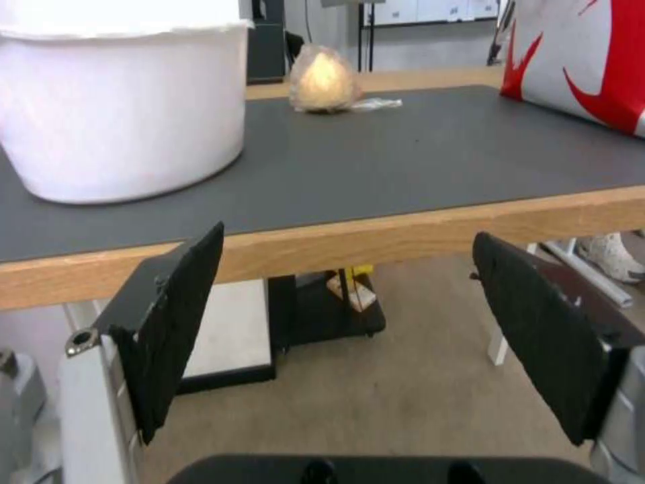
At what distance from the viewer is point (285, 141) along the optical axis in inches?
14.84

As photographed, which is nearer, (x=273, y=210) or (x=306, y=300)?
(x=273, y=210)

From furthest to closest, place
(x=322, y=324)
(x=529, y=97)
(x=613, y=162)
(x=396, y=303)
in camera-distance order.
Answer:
1. (x=396, y=303)
2. (x=322, y=324)
3. (x=529, y=97)
4. (x=613, y=162)

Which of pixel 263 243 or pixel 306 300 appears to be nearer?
pixel 263 243

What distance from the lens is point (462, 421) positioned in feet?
3.348

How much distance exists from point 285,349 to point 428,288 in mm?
697

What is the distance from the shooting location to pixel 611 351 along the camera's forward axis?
0.238 ft

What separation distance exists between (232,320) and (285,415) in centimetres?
28.8

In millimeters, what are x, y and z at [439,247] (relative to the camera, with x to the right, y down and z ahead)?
(91, 2, 254)

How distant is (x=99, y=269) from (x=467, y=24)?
3493 mm

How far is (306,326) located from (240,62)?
1.006 metres

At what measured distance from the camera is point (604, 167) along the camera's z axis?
0.305m

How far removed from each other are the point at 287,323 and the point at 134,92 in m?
1.056

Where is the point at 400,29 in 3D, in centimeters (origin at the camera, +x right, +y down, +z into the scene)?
(70.5, -145.1, 293.1)

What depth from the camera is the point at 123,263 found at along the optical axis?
0.728ft

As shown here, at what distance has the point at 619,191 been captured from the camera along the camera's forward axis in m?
0.274

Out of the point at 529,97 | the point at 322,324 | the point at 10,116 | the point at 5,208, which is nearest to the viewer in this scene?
the point at 10,116

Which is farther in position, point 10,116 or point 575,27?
point 575,27

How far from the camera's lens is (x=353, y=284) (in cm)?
131.8

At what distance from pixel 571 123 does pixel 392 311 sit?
3.399 ft

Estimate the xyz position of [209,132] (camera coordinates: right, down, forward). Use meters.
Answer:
(-0.097, -0.072, 0.280)

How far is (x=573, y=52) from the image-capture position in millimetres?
369

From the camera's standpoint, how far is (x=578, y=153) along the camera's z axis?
13.00 inches
